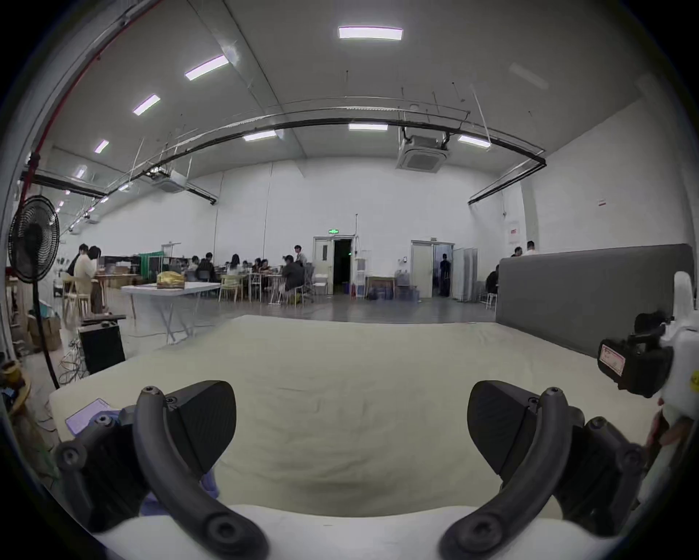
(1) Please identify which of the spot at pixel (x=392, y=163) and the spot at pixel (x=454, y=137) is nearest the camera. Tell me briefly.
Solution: It's the spot at pixel (x=454, y=137).
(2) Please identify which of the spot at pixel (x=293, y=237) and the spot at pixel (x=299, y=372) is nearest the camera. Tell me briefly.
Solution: It's the spot at pixel (x=299, y=372).
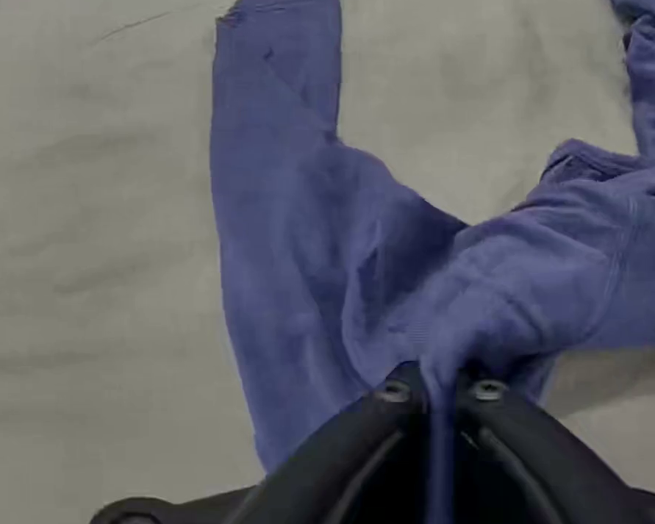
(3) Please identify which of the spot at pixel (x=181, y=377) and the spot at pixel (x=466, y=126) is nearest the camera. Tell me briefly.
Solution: It's the spot at pixel (x=181, y=377).
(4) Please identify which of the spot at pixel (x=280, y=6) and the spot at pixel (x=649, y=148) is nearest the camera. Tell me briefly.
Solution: It's the spot at pixel (x=649, y=148).
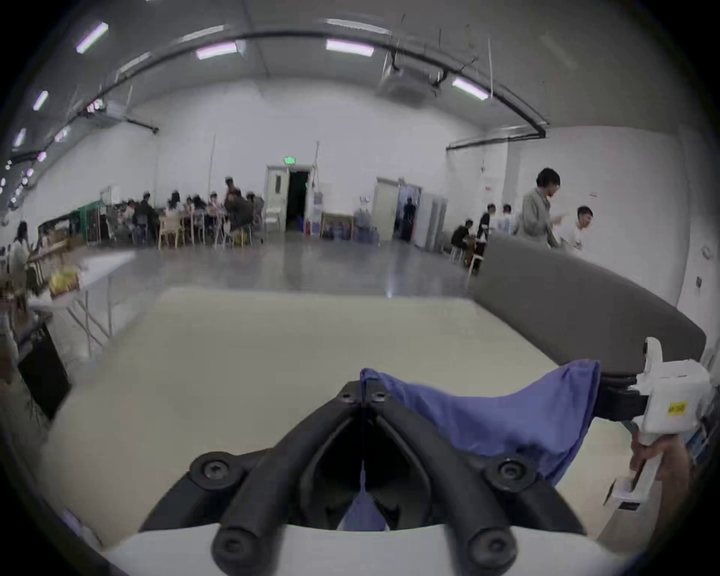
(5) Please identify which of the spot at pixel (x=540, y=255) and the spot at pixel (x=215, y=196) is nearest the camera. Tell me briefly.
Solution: It's the spot at pixel (x=540, y=255).
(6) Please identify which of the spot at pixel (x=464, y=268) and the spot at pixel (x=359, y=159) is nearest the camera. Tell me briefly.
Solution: It's the spot at pixel (x=464, y=268).
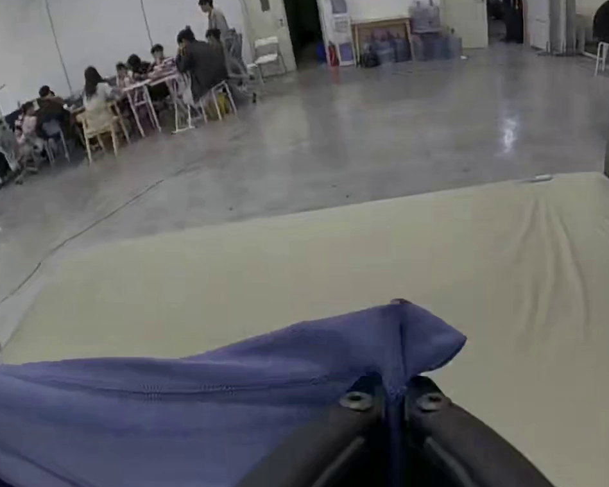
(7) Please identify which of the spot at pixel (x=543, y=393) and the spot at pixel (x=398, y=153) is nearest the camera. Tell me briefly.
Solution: It's the spot at pixel (x=543, y=393).
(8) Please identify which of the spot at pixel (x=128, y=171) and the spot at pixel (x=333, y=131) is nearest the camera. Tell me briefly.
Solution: It's the spot at pixel (x=333, y=131).
